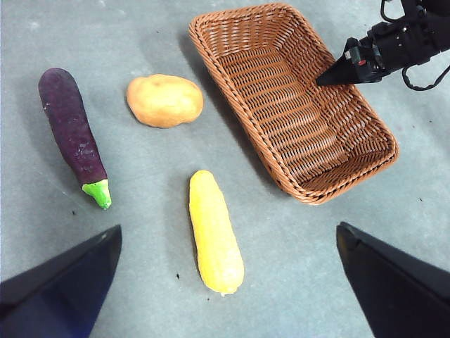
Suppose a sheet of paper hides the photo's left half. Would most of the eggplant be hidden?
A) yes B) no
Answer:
A
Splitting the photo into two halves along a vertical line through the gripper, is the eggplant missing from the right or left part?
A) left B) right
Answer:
B
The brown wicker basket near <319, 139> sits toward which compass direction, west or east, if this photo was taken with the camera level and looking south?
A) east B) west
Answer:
B
